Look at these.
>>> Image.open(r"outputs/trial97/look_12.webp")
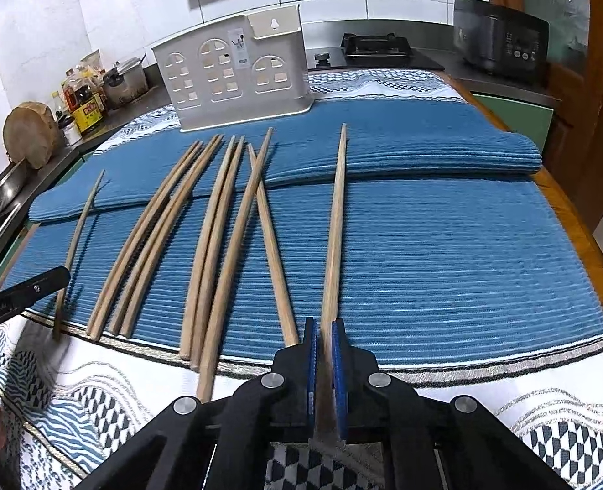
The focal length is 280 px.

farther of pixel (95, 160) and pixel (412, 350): pixel (95, 160)
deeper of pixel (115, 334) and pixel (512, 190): pixel (512, 190)
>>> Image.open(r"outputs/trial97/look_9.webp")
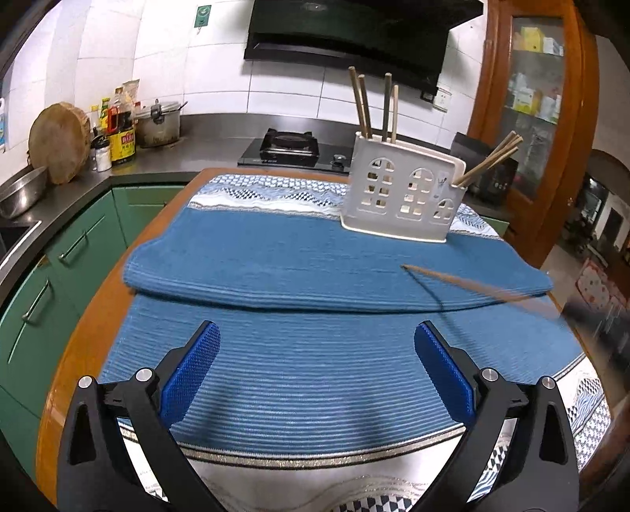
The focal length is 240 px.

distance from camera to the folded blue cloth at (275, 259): 28.6 cm
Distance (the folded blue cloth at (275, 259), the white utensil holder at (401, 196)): 20.0 cm
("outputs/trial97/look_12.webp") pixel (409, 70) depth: 41.9 cm
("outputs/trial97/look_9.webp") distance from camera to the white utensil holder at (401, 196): 33.2 cm
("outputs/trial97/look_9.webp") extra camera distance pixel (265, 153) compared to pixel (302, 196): 31.4 cm
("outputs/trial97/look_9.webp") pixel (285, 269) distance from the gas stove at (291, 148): 65.6 cm
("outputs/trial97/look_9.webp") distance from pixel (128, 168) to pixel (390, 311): 84.8 cm
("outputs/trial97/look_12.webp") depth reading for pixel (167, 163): 29.7 cm
